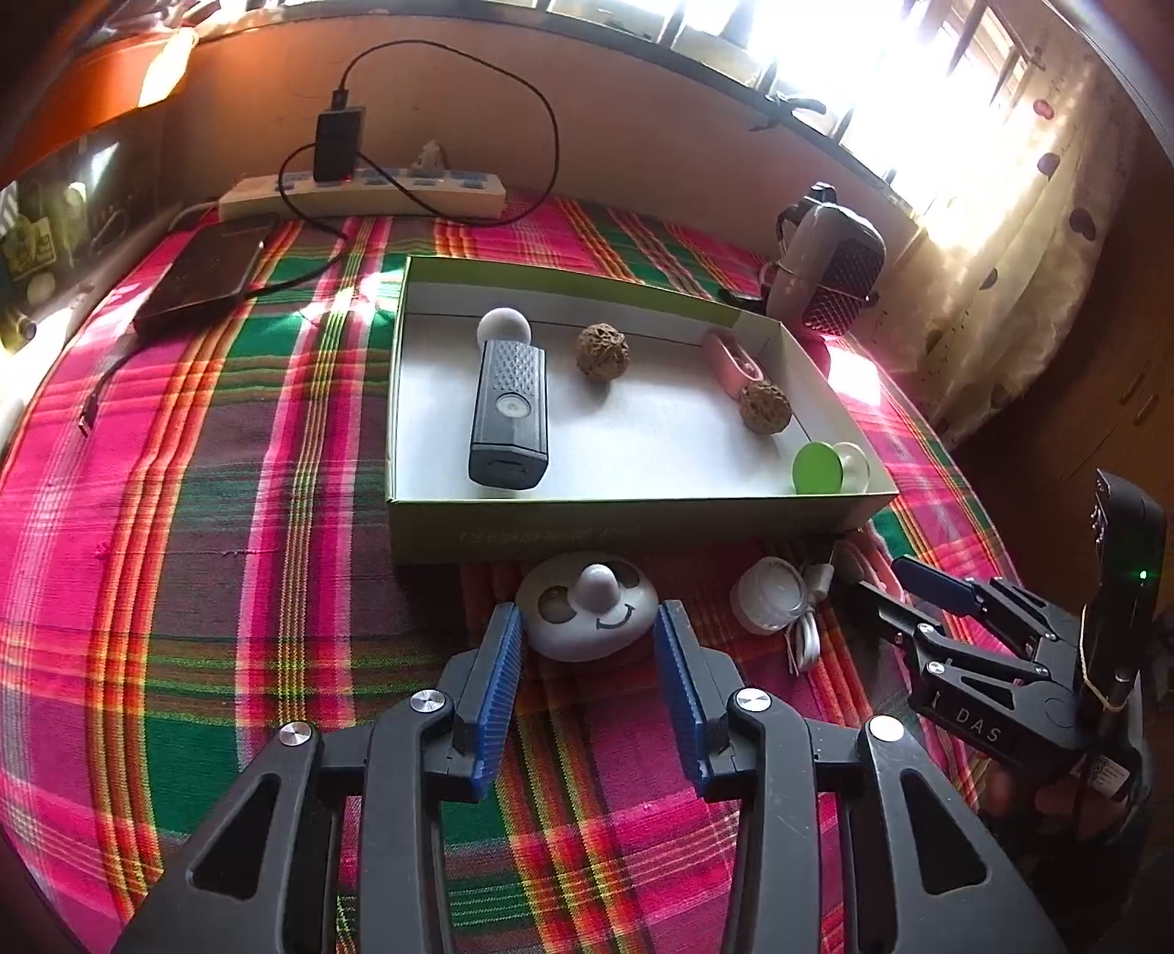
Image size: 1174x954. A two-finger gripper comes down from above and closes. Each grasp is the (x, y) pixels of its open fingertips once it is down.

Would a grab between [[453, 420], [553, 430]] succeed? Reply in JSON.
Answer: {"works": true}

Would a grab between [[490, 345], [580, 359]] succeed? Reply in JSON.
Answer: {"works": false, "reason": "misses"}

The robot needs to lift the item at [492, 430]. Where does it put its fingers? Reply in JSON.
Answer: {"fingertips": [[444, 418], [563, 434]]}

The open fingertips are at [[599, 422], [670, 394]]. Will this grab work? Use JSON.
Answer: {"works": false, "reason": "misses"}

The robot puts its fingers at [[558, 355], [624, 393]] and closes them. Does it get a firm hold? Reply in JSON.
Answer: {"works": true}

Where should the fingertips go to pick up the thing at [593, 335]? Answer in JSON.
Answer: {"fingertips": [[566, 343], [629, 400]]}

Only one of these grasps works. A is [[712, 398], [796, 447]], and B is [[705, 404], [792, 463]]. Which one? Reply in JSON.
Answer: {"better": "A", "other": "slips"}

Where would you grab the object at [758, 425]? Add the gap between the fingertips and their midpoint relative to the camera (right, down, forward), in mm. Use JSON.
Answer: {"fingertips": [[714, 392], [795, 450]], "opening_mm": 57, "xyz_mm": [95, -44, 239]}

